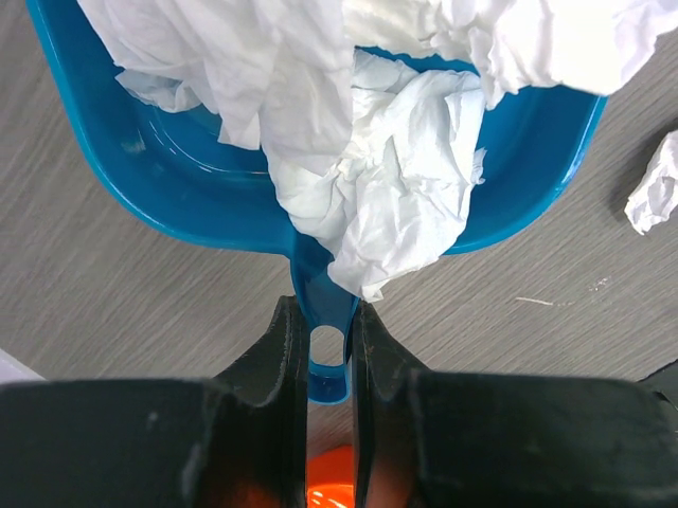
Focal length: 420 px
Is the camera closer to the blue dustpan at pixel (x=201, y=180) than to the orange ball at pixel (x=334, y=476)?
Yep
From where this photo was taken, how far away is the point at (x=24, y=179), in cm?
26.2 cm
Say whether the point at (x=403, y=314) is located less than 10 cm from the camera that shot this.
Nope
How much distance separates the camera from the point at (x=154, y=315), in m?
0.295 m
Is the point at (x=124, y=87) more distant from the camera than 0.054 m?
Yep
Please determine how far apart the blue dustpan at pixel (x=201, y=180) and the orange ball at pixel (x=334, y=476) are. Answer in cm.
23.1 cm
